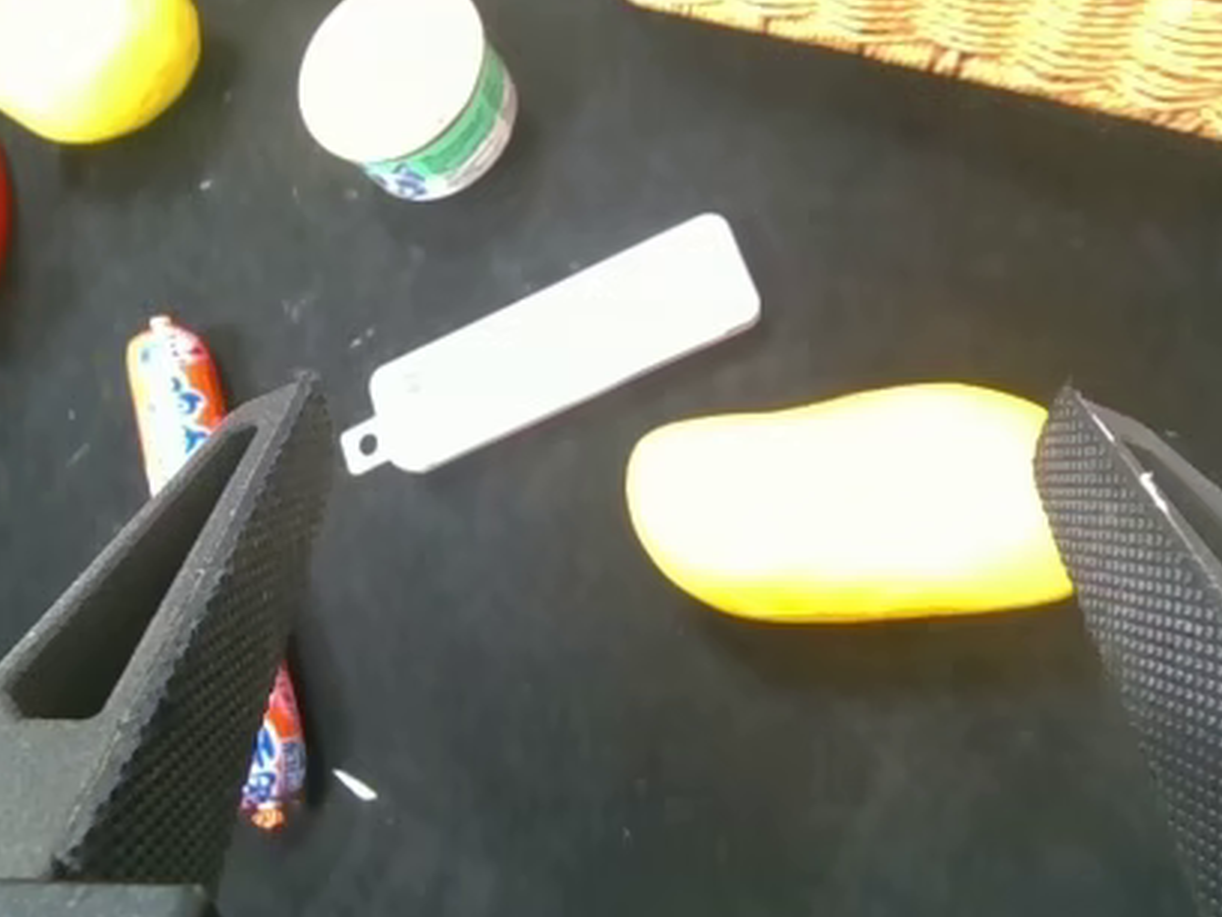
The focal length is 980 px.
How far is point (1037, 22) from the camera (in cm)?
25.5
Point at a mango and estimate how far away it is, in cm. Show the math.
Pixel: (861, 501)
Opposite edges: (830, 400), (858, 620)
Apparent span = √((858 - 830)² + (620 - 400)²) = 222 px
Real span ≈ 5.5 cm
Depth = focal length × real span / apparent span = 980 × 5.5 / 222 = 24.3 cm
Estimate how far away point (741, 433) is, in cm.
25.4
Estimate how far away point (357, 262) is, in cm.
34.7
